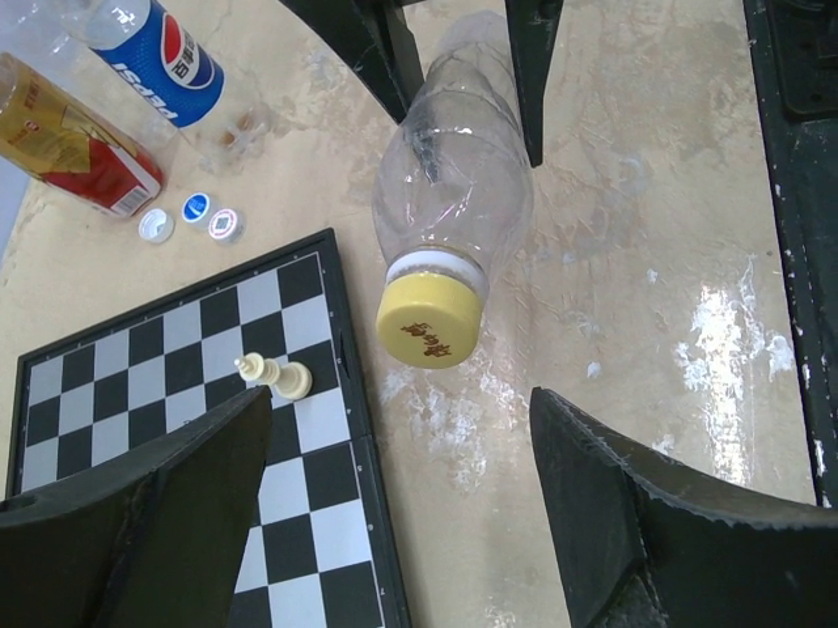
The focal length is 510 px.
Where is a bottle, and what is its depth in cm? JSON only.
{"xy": [452, 192], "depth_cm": 15.5}
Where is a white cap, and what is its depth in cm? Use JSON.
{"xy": [155, 223], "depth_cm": 46.3}
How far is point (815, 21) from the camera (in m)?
0.325
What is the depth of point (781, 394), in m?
0.277
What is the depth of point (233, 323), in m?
0.382
